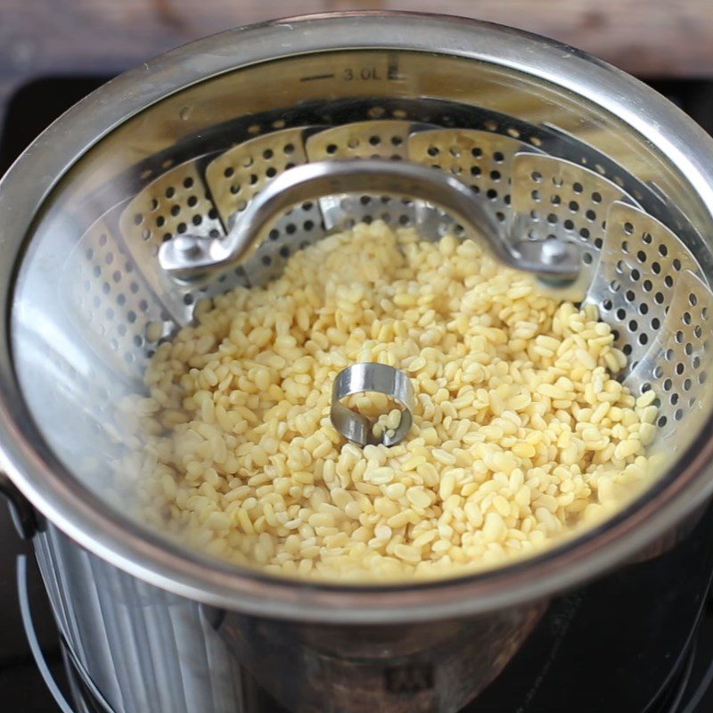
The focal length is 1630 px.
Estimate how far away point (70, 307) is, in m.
0.458
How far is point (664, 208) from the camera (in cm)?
46.4
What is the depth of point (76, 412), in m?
0.441
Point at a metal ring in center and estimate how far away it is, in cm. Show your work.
Position in the image: (365, 385)
Endpoints: (330, 416), (411, 385)
Span in pixels = √((411 - 330)² + (416 - 385)²) = 87 px
Physical span ≈ 2.5 cm
Distance from the camera = focal length × physical span / span in pixels = 1630 × 2.5 / 87 = 46.8 cm
